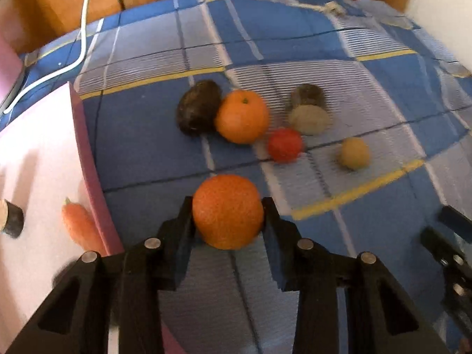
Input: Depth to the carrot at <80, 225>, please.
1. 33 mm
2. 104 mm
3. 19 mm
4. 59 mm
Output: 2
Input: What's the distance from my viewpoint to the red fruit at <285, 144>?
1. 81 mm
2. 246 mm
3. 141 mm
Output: 3
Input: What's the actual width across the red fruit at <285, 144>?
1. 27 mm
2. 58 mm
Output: 1
